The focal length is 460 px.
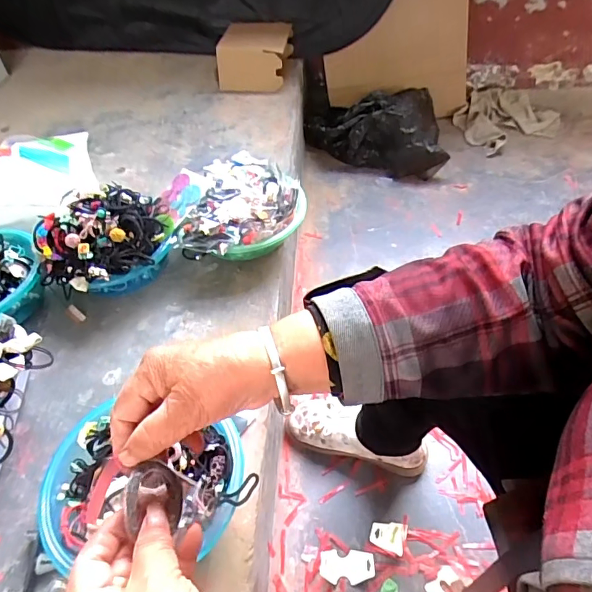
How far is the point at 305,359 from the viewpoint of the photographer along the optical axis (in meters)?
0.291

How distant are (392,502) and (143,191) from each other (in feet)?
2.689

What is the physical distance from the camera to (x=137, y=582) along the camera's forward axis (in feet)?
0.788

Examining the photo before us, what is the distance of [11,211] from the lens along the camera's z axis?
855 millimetres

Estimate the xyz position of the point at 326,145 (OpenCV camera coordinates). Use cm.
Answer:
(9.0, -44.4, 134.6)

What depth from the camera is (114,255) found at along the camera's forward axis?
71.6cm

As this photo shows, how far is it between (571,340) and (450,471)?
53.4cm

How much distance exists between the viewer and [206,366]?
283mm

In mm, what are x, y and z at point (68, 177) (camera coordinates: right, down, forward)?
(-449, -235, 902)

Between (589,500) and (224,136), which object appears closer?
(589,500)

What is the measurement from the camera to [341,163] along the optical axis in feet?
4.512

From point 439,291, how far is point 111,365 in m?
0.574

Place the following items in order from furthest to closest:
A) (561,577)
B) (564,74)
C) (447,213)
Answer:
(564,74) > (447,213) > (561,577)

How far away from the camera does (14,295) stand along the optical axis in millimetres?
744

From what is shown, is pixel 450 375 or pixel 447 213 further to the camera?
pixel 447 213

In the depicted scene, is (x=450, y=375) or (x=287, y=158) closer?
(x=450, y=375)

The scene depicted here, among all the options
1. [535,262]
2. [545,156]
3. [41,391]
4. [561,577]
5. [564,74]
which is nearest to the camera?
[561,577]

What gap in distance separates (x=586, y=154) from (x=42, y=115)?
155.8 centimetres

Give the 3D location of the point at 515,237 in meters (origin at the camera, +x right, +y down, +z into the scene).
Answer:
(0.154, -0.041, 0.321)

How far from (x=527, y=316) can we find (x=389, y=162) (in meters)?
1.106

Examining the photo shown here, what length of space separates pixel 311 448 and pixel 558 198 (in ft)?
3.090

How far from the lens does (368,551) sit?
68.4 centimetres

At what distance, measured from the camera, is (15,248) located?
808 millimetres
